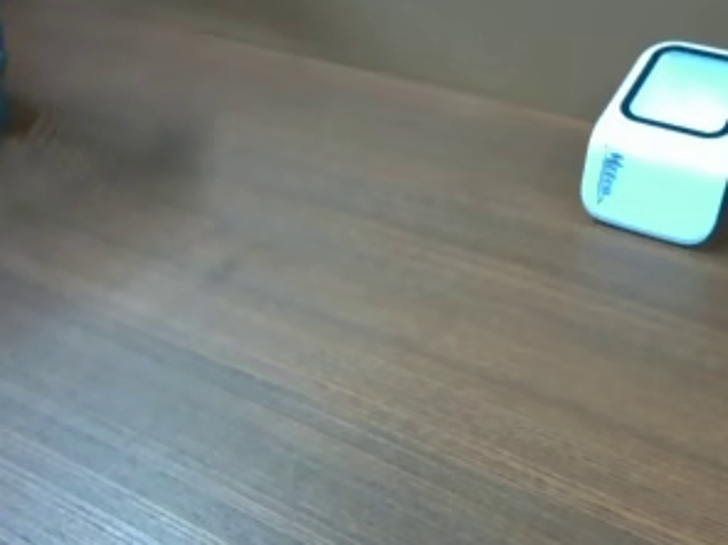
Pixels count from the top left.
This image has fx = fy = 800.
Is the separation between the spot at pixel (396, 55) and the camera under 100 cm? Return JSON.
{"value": true}
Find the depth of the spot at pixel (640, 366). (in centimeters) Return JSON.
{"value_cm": 38.0}
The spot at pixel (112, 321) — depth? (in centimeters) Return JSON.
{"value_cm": 43.8}
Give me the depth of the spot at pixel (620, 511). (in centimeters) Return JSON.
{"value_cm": 30.4}
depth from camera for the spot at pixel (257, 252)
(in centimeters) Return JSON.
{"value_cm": 48.9}
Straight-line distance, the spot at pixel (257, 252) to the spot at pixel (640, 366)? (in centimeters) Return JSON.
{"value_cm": 23.1}
